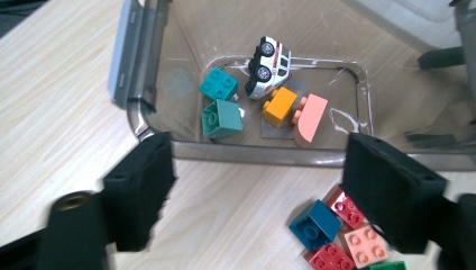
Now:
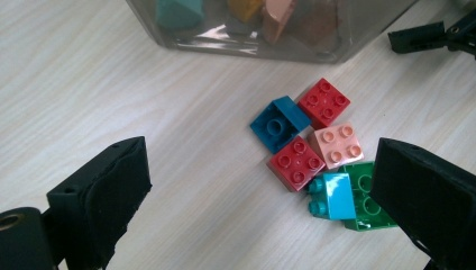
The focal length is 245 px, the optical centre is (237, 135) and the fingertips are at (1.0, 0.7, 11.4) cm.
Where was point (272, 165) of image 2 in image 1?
[309, 262]
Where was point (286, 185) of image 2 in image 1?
out of view
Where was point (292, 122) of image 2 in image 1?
[325, 232]
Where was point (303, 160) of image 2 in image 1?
[336, 262]
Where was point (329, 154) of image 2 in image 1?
[357, 256]
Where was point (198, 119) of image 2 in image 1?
[244, 219]
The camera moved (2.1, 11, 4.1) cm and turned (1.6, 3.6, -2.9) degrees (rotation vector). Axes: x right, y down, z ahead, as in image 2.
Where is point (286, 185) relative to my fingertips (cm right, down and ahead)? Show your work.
In image 1: out of view, so can't triangulate
Depth by eye ≈ 19.4 cm
Right of the camera = (x − centre x) × depth ÷ focal length = (286 − 237) × 19.4 ÷ 245 = 3.9 cm
Down from the camera = (y − centre y) × depth ÷ focal length = (185 − 135) × 19.4 ÷ 245 = 4.0 cm
Offset = (right, down, depth) − fingertips = (3.9, 4.0, 19.4) − (1.0, 0.7, 11.4) = (2.9, 3.3, 8.0) cm
Would the fingertips close on that exact spot? no
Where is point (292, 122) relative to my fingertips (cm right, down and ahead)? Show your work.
In image 1: (325, 232)
Lens distortion: small
With the camera's turn undone = (325, 232) rotated by (-1.6, -3.6, 2.9) degrees = (304, 242)
Shift in y = 242 − 122 = 120 px
Pixels from centre = 242 − 135 = 107 px
Depth = (focal length × move down − pixels from centre × move ahead) ÷ shift = (245 × 11 − 107 × 4.1) ÷ 120 = (2695 − 438.7) ÷ 120 = 2256.3 ÷ 120 = 18.8 cm
Right of the camera = (x − centre x) × depth ÷ focal length = (292 − 237) × 18.8 ÷ 245 = 4.2 cm
Down from the camera = (y − centre y) × depth ÷ focal length = (122 − 135) × 18.8 ÷ 245 = -1.0 cm
Offset = (right, down, depth) − fingertips = (4.2, -1.0, 18.8) − (1.0, 0.7, 11.4) = (3.2, -1.7, 7.4) cm
Would the fingertips close on that exact spot? no
